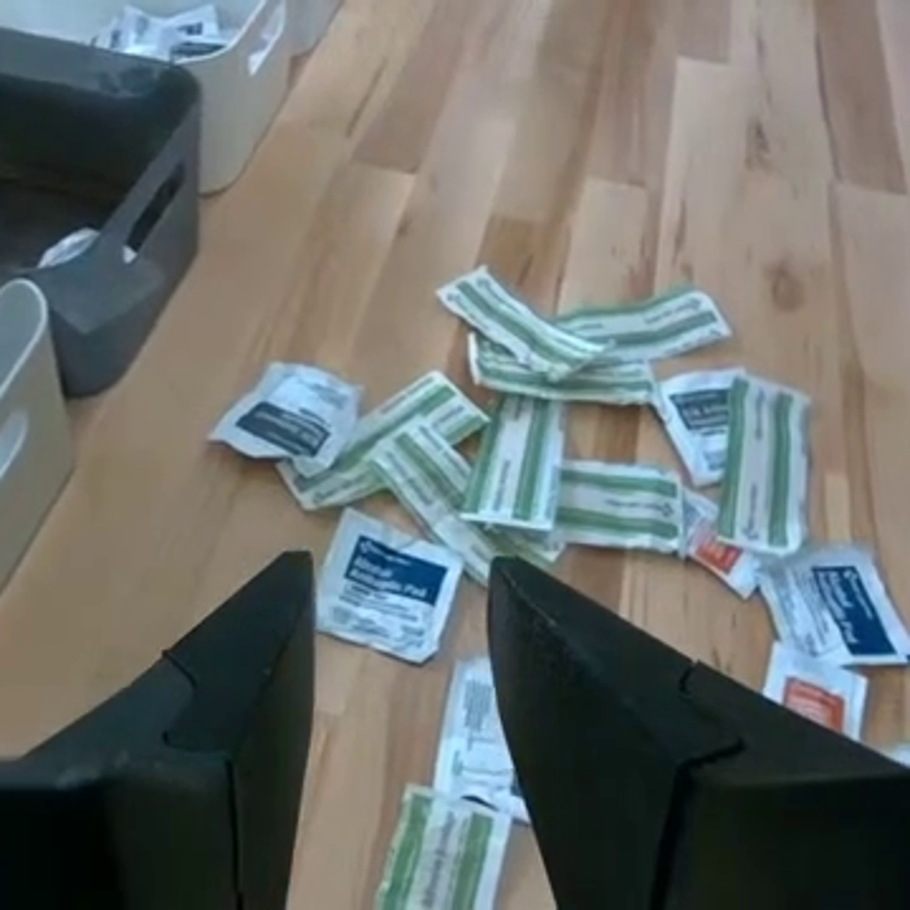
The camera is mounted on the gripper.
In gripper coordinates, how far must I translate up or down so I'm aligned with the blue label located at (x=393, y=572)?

Down 9.1 cm.

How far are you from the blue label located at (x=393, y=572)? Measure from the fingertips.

About 20.3 cm.

